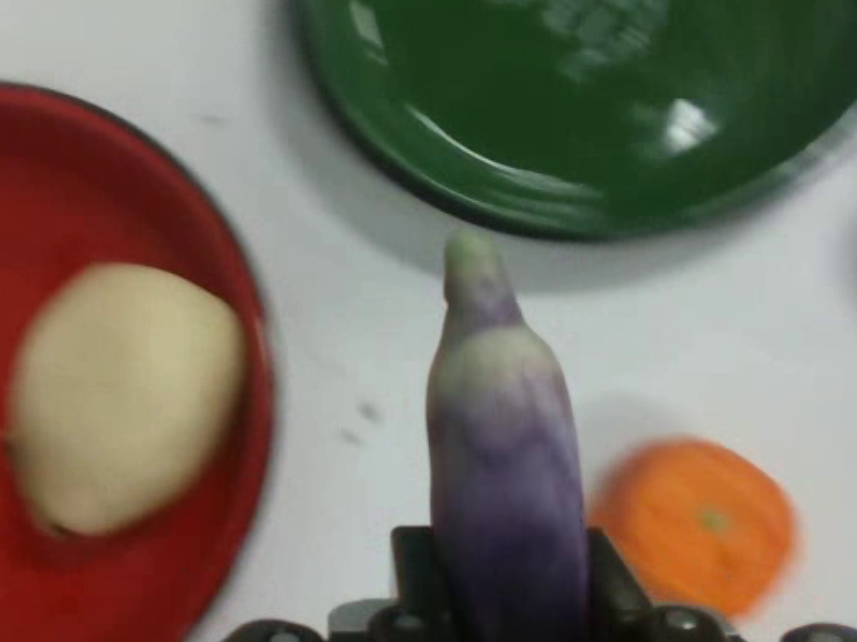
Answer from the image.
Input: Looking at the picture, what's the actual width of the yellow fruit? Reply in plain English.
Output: The yellow fruit: about 2.8 in.
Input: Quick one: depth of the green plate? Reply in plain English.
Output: The green plate sits about 16.0 in away.
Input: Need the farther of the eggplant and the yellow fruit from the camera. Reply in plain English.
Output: The yellow fruit, it's more distant.
